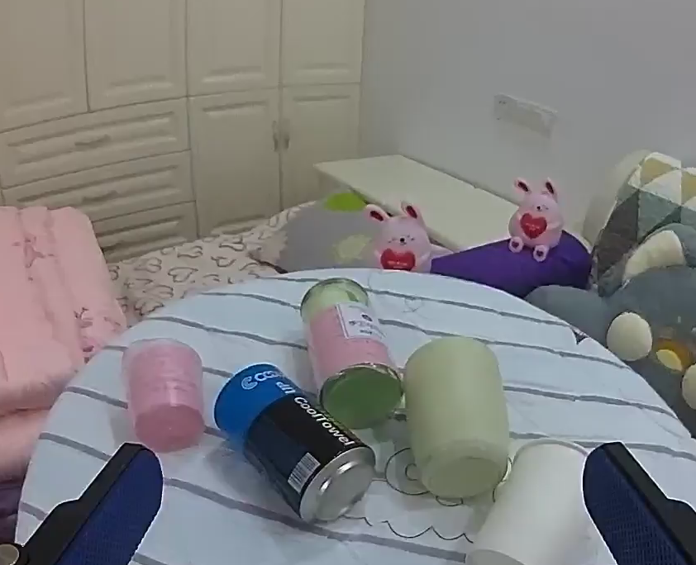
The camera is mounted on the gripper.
What's the depth to the point at (21, 197)?

1.66 m

Measure the straight-line distance from the point at (417, 553) to the point at (430, 179).

1.63 m

Camera distance of the point at (2, 197)?

1.61 m

How distant is the point at (2, 197) from the point at (490, 182)?

1.81 m

Give me the difference in range between the point at (430, 179) and the point at (599, 263), the first being farther.

0.75 m

Which has more distance from the camera: the point at (403, 191) or the point at (417, 553)?

The point at (403, 191)

